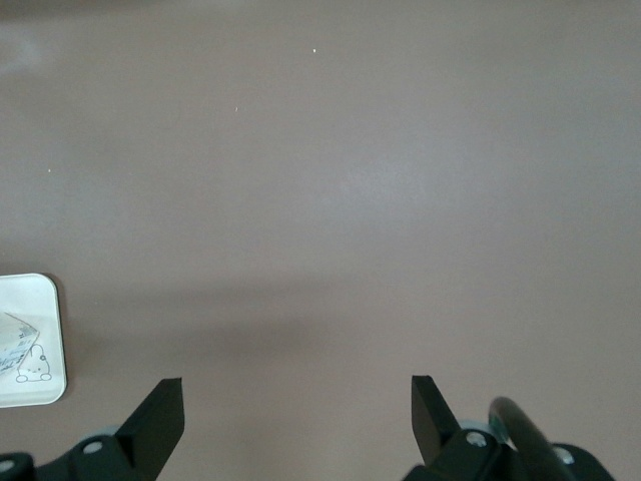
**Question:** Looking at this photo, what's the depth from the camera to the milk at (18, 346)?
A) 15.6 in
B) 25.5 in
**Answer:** B

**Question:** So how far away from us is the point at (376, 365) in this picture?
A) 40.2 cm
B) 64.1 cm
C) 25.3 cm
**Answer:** B

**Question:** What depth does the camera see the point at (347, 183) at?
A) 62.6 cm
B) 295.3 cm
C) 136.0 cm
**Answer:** A

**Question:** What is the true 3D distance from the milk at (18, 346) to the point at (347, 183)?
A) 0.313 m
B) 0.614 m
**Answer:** B

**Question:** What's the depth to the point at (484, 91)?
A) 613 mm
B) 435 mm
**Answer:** A

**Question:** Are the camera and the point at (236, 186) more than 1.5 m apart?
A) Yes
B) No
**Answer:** B

